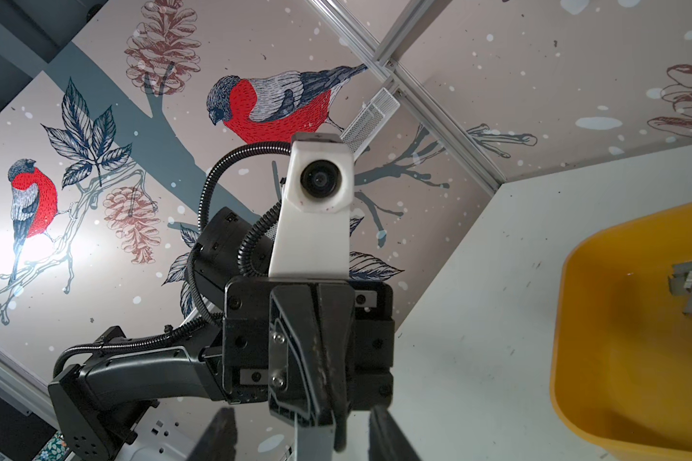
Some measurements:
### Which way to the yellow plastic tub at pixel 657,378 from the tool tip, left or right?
right

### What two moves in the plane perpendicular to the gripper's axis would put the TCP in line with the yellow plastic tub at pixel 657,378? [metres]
0.346 m to the right and 0.168 m down

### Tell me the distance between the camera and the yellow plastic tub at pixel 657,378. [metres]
roughly 0.312 m

